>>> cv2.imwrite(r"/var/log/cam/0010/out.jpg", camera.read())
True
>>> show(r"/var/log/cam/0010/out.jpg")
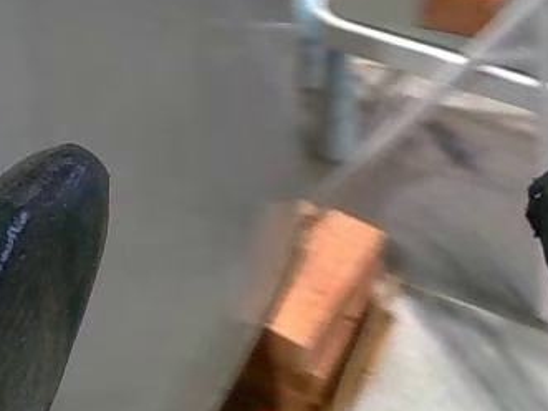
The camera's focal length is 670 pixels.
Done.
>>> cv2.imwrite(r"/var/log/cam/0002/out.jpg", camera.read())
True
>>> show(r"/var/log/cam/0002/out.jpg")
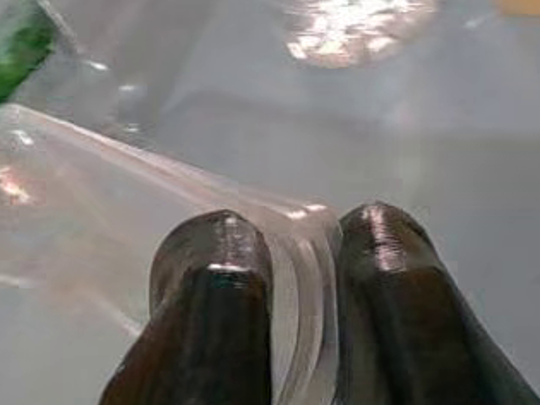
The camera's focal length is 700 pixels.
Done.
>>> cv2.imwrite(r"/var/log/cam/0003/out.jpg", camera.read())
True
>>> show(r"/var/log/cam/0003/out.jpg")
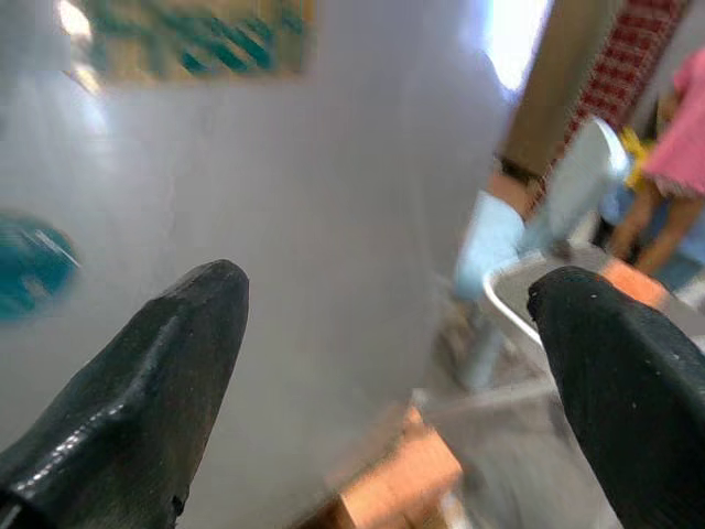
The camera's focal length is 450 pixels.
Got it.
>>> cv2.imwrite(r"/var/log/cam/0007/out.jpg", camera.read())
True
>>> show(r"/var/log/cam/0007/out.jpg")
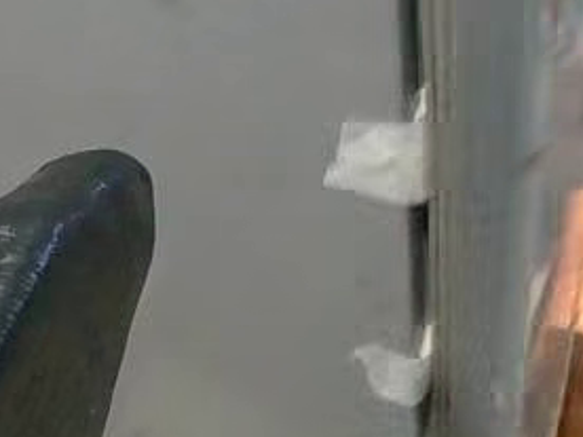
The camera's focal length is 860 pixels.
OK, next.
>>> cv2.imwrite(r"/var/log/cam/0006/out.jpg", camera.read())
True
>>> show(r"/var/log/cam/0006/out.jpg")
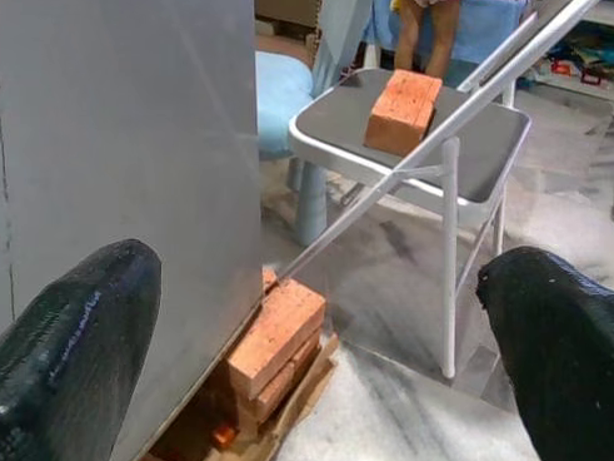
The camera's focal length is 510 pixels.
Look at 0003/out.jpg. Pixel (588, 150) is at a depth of 93.1 cm.
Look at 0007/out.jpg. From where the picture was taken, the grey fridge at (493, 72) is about 26.6 cm away.
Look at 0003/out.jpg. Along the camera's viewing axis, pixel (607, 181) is 78.6 cm out.
